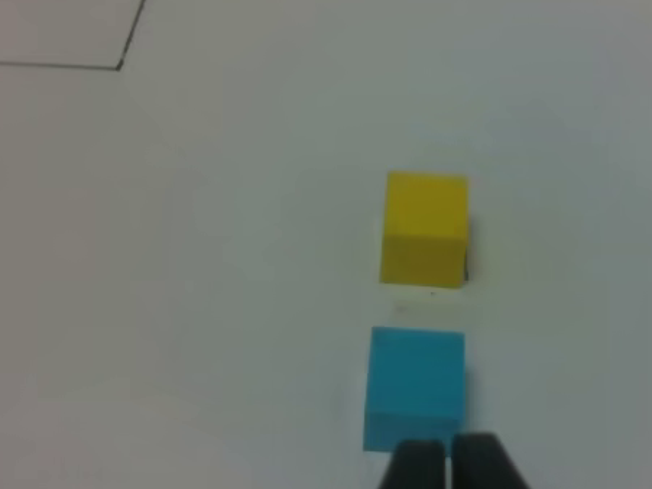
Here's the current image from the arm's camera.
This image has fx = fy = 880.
[request] Along the viewing direction, how far away is the yellow cube @ <422, 230>? Answer in cm. Roughly is fine.
[reply] 40 centimetres
[request] Does the direction the gripper faces take it within 3 centimetres of the yellow cube @ <422, 230>? Yes or no?
[reply] no
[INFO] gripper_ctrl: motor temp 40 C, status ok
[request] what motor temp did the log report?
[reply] 40 C
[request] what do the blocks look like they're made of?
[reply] Hard to be certain, but they look like smooth painted wood or plastic.
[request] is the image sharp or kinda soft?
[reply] a bit soft and blurry
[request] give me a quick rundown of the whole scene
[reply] A yellow block and a blue block sit one above the other in the frame on a plain pale surface. Dark gripper fingertips show at the bottom edge, by the blue block. A thin dark line with a corner runs through the top left.
